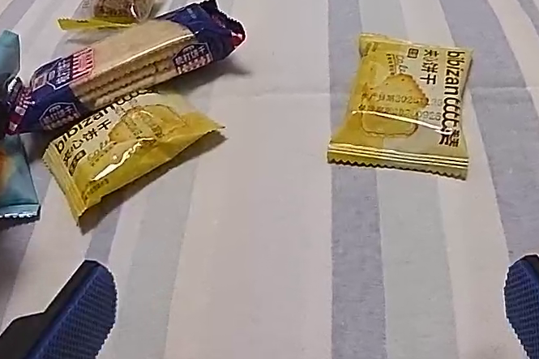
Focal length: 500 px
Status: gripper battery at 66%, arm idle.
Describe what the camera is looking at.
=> Several wrapped snacks lie on a striped cloth, mostly grouped at the upper left, with one yellow packet on its own to the right. The group includes a dark blue packet with a clear section showing pale biscuits, and part of a light blue packet at the left edge. The blue, ridged tips of a gripper show in the two lower corners.
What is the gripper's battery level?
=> 66%
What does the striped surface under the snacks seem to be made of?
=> Woven fabric
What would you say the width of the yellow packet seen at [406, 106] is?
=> approx. 49 mm
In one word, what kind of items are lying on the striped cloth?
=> Snacks
